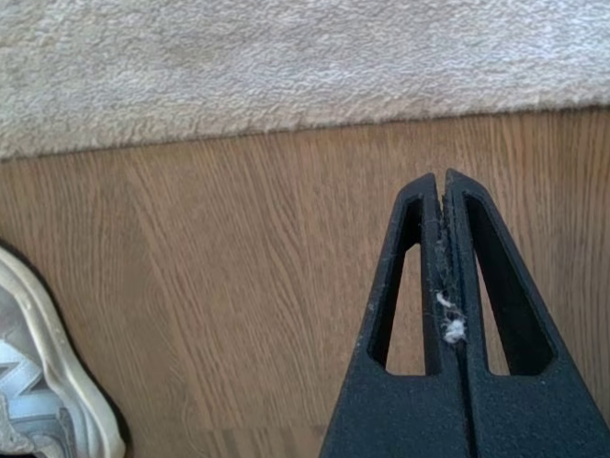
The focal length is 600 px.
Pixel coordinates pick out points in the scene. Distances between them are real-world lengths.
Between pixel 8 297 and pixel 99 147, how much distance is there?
15.5 cm

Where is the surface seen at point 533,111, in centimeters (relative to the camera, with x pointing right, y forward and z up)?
(16.3, 40.9, 8.4)

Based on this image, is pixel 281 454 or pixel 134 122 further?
pixel 281 454

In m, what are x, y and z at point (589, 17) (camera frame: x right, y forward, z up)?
(0.181, 0.359, 0.136)

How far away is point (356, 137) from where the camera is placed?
1.446ft

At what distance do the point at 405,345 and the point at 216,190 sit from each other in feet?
0.646

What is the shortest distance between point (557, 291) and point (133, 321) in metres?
0.362

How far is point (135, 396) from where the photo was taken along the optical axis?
0.582m

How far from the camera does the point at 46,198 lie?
509mm

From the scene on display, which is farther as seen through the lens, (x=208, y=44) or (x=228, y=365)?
(x=228, y=365)

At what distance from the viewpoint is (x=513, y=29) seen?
14.77 inches

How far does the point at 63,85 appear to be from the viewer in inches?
17.90

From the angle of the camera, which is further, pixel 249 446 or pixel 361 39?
pixel 249 446

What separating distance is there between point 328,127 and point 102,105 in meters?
0.164

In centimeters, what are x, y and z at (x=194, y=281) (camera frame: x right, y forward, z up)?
(-9.0, 51.8, -4.4)

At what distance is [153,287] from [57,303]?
91 millimetres

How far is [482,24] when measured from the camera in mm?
380

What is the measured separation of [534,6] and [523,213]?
0.500 ft

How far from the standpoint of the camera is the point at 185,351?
55.0 centimetres

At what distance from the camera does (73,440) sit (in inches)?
21.76

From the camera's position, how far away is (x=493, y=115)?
0.416m
